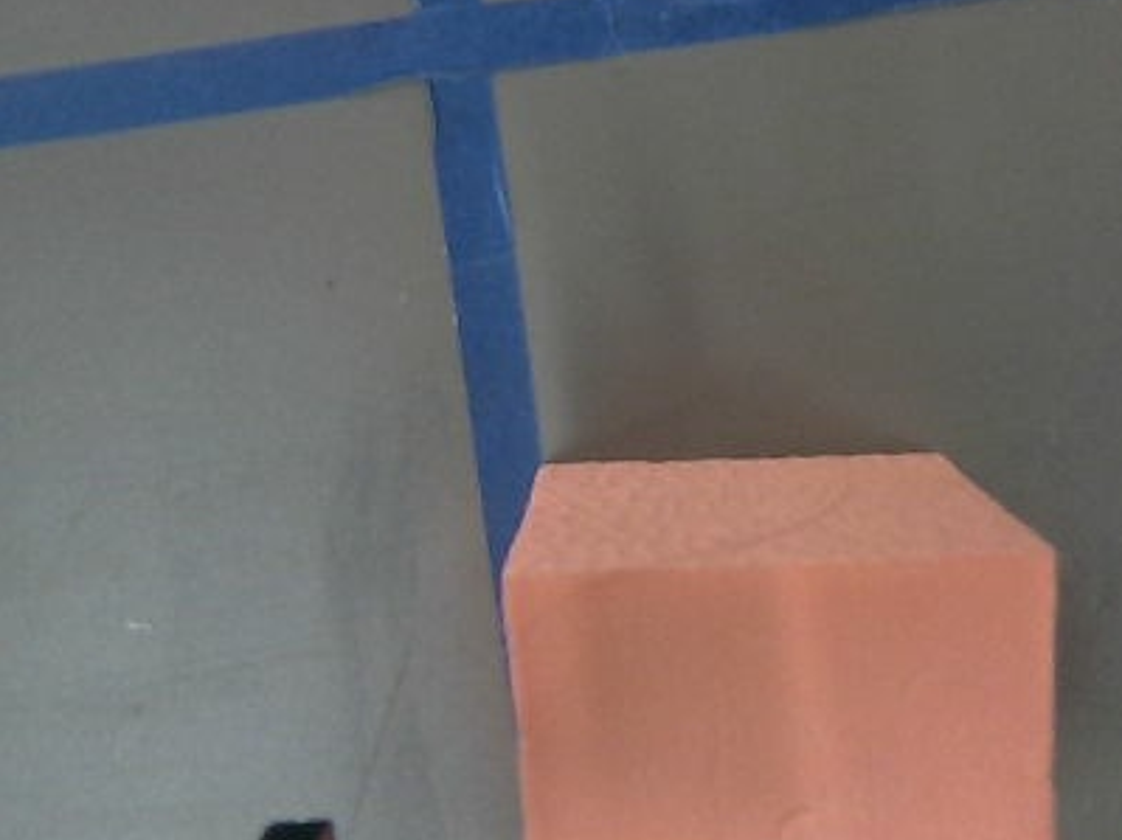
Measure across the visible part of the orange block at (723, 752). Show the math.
Actual size ≈ 5.5 cm
Edges: (520, 755), (1049, 749)
Size in pixels = √((1049 − 520)² + (755 − 749)²) = 529 px
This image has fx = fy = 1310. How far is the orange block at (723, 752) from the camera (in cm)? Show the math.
Distance from the camera = focal length × actual size / size in pixels = 1310 × 5.5 / 529 = 13.6 cm
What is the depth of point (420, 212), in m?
0.190
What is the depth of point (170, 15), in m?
0.187
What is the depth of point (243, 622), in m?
0.198
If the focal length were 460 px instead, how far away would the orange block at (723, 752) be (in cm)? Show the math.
Distance from the camera = focal length × actual size / size in pixels = 460 × 5.5 / 529 = 4.8 cm
